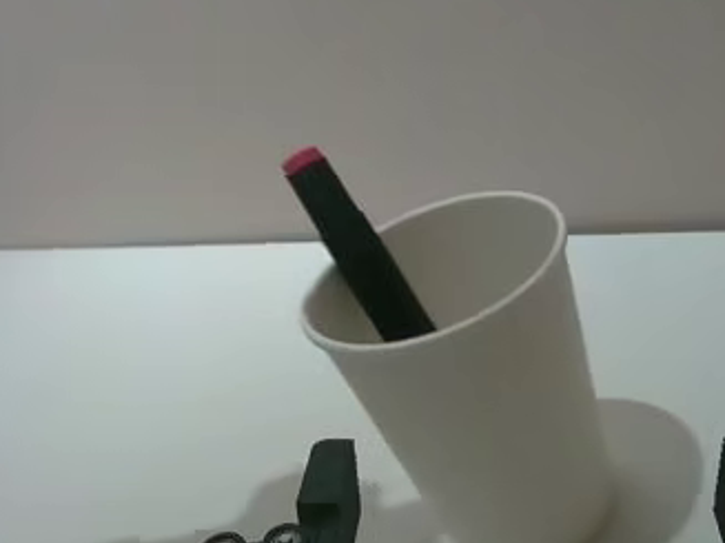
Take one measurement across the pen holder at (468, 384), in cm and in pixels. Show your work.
Real size ≈ 12.9 cm
Edges: (396, 219), (605, 517)
Apparent size = √((605 − 396)² + (517 − 219)²) = 364 px
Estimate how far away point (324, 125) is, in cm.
55.0
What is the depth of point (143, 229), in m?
0.720
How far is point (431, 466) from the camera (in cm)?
27.6
